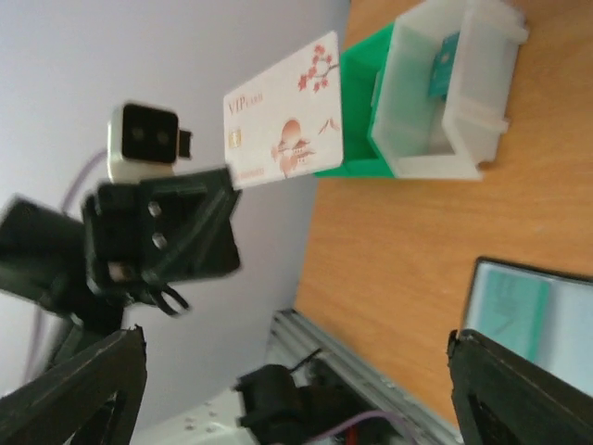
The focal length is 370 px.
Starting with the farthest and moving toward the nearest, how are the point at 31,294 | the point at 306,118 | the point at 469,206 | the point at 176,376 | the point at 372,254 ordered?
the point at 176,376 → the point at 372,254 → the point at 469,206 → the point at 31,294 → the point at 306,118

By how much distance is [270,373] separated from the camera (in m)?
0.47

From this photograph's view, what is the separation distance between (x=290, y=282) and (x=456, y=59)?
0.58m

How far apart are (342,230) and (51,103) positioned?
530 mm

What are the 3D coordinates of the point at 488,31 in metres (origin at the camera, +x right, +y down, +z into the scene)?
(0.176, -0.171, 0.326)

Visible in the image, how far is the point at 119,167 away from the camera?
9.89 inches

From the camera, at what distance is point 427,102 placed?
1.435ft

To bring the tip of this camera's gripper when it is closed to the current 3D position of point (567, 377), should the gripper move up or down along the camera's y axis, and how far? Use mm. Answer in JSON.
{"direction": "down", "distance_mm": 81}

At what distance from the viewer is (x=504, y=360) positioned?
0.241 ft

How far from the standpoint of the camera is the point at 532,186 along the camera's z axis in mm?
319

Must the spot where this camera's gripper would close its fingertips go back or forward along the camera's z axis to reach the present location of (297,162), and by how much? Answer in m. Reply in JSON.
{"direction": "forward", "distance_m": 0.061}

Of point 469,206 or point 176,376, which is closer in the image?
point 469,206

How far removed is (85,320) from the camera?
292 millimetres

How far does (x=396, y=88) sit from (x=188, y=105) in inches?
16.69

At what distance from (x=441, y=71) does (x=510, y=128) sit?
0.11 metres

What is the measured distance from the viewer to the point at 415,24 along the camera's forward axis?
0.41 m

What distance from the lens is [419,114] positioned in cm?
43.6

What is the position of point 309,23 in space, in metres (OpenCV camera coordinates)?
(0.032, -0.418, 0.772)

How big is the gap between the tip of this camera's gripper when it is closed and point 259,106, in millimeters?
122

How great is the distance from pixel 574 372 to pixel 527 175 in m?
0.16

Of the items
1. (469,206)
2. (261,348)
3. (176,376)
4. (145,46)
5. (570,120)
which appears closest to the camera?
(570,120)

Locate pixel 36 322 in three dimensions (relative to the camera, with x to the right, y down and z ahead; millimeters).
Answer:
(-439, 174, 614)

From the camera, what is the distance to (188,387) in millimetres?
750

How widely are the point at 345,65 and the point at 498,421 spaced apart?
1.725ft

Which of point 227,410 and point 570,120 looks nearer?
point 570,120

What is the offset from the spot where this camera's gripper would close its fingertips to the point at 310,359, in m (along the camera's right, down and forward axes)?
(0.027, 0.193, 0.495)
